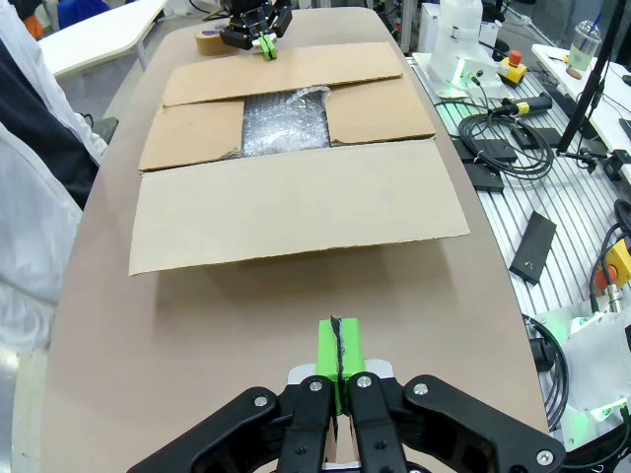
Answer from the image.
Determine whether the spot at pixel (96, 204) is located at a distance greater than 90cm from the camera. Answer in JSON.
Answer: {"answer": false}
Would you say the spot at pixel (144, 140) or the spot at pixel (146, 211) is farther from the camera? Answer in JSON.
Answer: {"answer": "spot at pixel (144, 140)"}
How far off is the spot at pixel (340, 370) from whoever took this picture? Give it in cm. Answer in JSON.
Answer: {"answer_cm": 11.7}
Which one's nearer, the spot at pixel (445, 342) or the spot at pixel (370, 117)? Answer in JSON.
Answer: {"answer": "spot at pixel (445, 342)"}
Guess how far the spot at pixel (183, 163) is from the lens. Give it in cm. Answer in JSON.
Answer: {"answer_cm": 38.5}
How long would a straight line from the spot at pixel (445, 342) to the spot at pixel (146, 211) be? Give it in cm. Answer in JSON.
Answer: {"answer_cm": 35.2}
